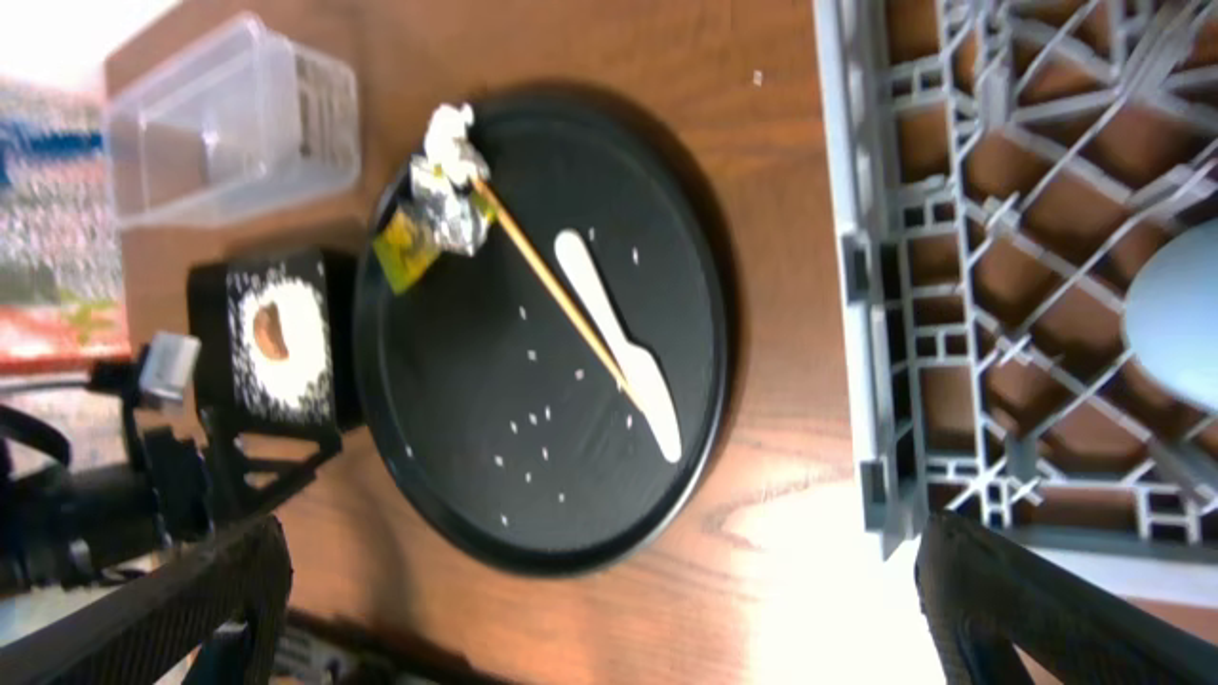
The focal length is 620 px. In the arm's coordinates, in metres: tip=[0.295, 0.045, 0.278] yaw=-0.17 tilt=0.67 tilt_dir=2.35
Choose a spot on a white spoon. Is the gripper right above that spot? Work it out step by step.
White spoon: pixel (640, 370)
Going straight down, the gripper lands at: (853, 401)
Offset right in the image ~ -0.156 m
Offset up in the image ~ -0.006 m, ignoring height (the point only appears above the landing spot because of the viewpoint)
Image right, in the arm's axes = (cos(yaw), sin(yaw)) = (cos(-0.17), sin(-0.17)) = (0.986, -0.169)
Image up, in the arm's axes = (-sin(yaw), cos(yaw)) = (0.169, 0.986)
Move = offset right * image right + offset up * image up = -0.156 * (0.986, -0.169) + (-0.006) * (0.169, 0.986) = (-0.155, 0.020) m
New position = tip + move = (0.295, 0.045) + (-0.155, 0.020) = (0.140, 0.065) m
Length of the move = sqrt((-0.155)**2 + 0.020**2) = 0.156 m
Lined up (within 0.02 m)? 0.156 >= 0.02, so no
